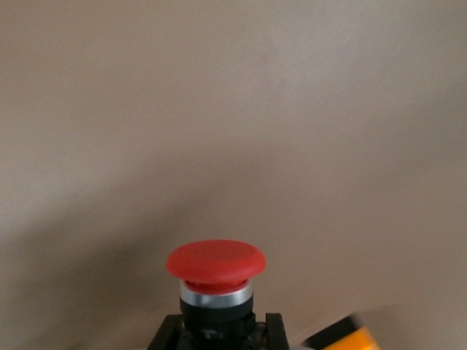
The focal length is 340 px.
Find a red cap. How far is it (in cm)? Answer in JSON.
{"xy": [212, 266], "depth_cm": 12.4}
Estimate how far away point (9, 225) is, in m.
0.377
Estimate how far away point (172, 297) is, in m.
0.406
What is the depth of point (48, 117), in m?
0.348
